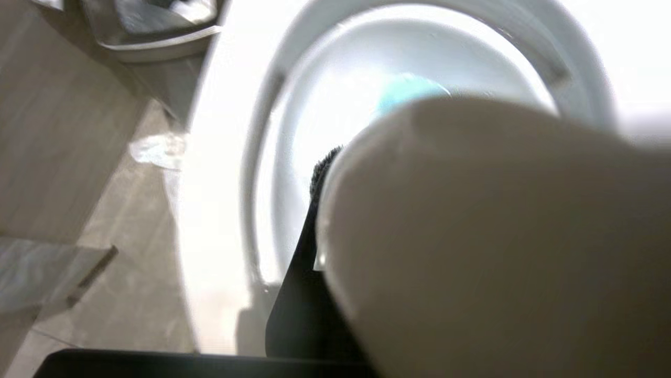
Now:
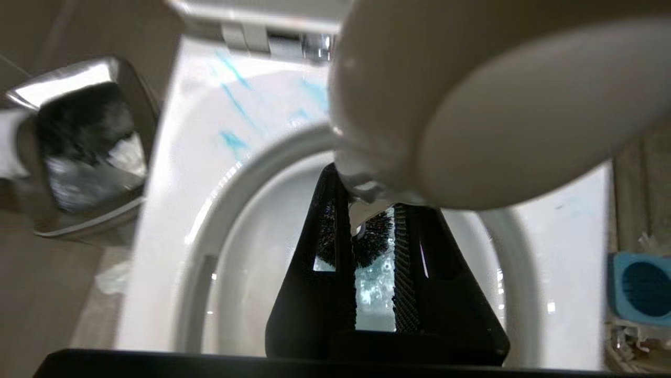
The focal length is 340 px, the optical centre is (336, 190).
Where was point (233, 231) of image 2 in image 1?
[302, 55]
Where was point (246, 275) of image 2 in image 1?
[303, 110]
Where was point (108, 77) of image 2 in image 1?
out of view
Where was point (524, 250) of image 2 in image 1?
[595, 105]
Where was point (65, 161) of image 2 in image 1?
out of view
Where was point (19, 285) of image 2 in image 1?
[65, 120]
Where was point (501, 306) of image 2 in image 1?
hidden
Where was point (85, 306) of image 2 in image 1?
[116, 170]
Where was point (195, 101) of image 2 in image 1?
out of view
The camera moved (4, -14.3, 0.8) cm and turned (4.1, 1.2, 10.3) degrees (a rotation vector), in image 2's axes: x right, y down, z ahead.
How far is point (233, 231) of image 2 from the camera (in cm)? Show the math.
Same point in image 1: (302, 55)
Lens distortion: small
With the camera's turn undone = (302, 55) rotated by (-4.1, -1.2, -10.3) degrees = (275, 91)
Disparity in y = 91 - 231 = -140 px
Pixels from centre = 91 - 190 = -99 px
Depth = (focal length * move down - pixels from centre * move ahead) / disparity = (340 * (-14.3) - (-99) * 0.8) / (-140) = (-4862 - (-79.2)) / (-140) = -4782.8 / (-140) = 34.2 cm
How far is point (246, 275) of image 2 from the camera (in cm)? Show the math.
Same point in image 1: (303, 110)
Lens distortion: small
With the camera's turn undone = (303, 110) rotated by (-4.1, -1.2, -10.3) degrees = (285, 143)
Disparity in y = 143 - 275 = -132 px
Pixels from centre = 143 - 190 = -47 px
Depth = (focal length * move down - pixels from centre * move ahead) / disparity = (340 * (-14.3) - (-47) * 0.8) / (-132) = (-4862 - (-37.6)) / (-132) = -4824.4 / (-132) = 36.5 cm
